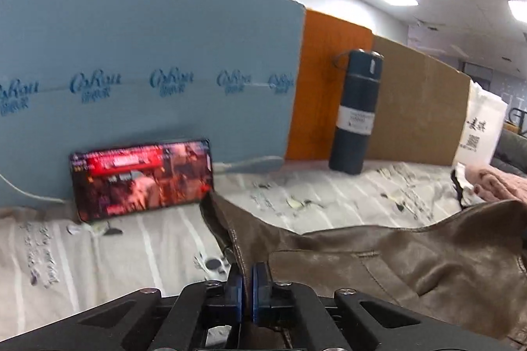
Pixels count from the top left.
Operator: How far from the camera would you say the phone is? Reply in plain English.
Robot: It's about 281 millimeters away.
Operator: For a two-finger grasp, how wide is the phone? Reply in plain English.
Robot: About 70 millimeters, judging by the image.
